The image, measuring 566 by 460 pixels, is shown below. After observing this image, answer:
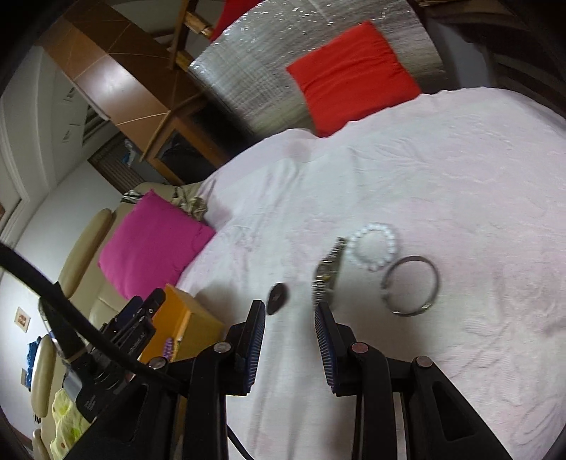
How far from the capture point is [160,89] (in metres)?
0.688

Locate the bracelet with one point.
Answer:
(373, 246)

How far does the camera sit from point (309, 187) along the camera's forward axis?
436 mm

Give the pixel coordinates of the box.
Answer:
(184, 326)

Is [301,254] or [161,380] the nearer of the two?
[161,380]

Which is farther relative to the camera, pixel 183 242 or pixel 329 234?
pixel 183 242

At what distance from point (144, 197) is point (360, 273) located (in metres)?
0.825

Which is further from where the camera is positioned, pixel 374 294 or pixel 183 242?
pixel 183 242

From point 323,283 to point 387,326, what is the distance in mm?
99

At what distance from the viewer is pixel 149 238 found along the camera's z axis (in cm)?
60.7

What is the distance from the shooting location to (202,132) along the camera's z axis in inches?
33.78

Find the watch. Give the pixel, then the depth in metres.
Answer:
[327,272], 0.262 metres

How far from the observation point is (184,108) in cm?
77.6

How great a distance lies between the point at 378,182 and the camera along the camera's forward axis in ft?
0.988

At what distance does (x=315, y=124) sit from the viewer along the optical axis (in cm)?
67.8

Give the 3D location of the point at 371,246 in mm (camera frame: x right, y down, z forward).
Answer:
(100, -3, 244)

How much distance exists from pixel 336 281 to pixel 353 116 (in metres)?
0.579

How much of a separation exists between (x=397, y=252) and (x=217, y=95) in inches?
42.16

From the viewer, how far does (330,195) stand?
364mm

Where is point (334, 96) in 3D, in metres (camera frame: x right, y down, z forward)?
(0.161, -0.513, 0.587)
